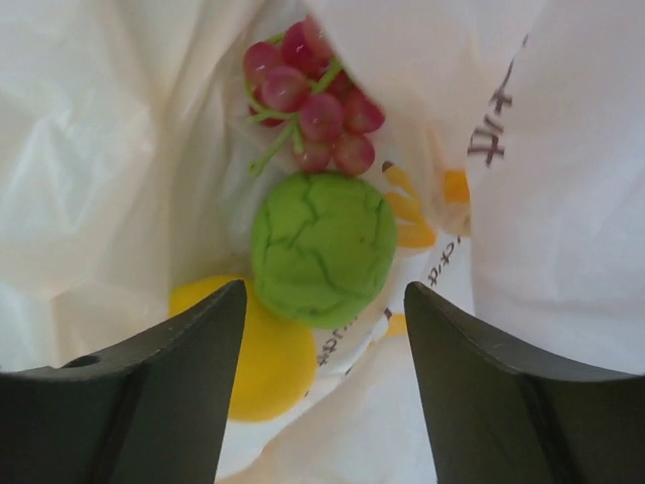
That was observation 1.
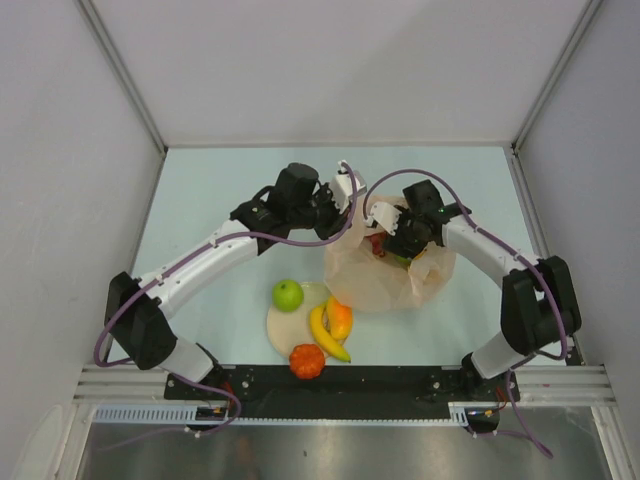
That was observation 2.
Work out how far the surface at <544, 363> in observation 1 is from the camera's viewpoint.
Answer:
around 0.075 meters
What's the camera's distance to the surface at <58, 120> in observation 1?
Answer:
around 0.171 meters
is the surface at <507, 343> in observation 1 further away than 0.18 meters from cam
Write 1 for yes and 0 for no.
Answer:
0
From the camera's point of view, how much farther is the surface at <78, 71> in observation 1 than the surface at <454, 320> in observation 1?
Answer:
around 0.063 meters
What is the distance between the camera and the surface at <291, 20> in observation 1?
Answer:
around 0.177 meters
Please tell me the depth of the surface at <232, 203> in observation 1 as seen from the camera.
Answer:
around 0.205 meters
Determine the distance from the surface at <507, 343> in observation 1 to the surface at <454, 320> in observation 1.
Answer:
around 0.016 meters
